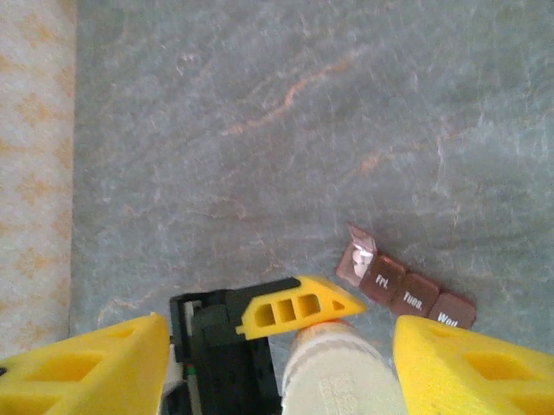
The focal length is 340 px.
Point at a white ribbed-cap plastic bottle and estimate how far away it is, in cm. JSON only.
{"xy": [338, 375], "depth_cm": 11.0}
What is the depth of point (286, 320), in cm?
16.1
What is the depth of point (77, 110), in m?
0.590
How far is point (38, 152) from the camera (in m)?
0.628
